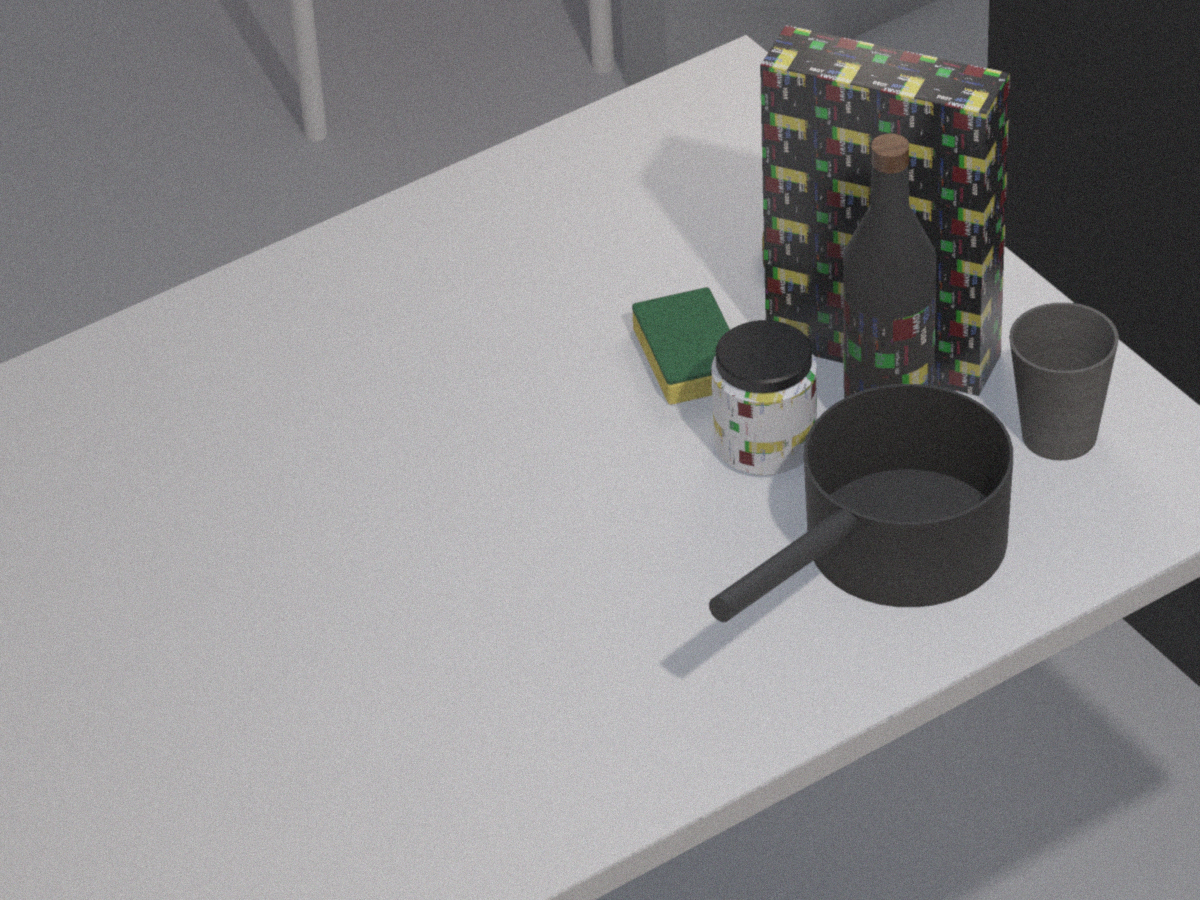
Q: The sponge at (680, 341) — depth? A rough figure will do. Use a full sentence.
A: The z-distance from the camera to the sponge at (680, 341) is 3.5 m.
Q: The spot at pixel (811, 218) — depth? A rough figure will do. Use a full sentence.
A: The z-distance from the camera to the spot at pixel (811, 218) is 3.4 m.
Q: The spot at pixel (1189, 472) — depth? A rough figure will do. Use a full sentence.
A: The z-distance from the camera to the spot at pixel (1189, 472) is 3.3 m.
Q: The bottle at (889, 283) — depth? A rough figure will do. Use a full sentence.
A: The z-distance from the camera to the bottle at (889, 283) is 3.3 m.
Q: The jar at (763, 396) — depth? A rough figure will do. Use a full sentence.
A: The z-distance from the camera to the jar at (763, 396) is 3.3 m.
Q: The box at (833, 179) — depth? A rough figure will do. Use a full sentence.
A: The z-distance from the camera to the box at (833, 179) is 3.3 m.
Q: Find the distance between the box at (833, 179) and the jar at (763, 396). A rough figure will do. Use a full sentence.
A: Taking depth into account, the box at (833, 179) and the jar at (763, 396) are 0.2 m apart.
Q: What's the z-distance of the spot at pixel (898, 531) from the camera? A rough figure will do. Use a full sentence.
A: In camera coordinates, the spot at pixel (898, 531) has a depth of 3.2 m.
